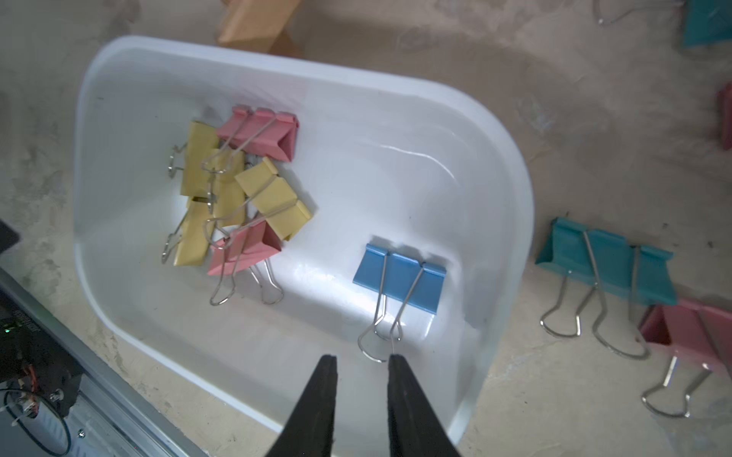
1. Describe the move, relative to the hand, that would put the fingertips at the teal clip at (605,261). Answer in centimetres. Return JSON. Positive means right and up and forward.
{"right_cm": 11.9, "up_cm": 1.7, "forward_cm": 4.4}
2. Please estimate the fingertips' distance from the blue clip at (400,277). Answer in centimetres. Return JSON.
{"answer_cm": 7.2}
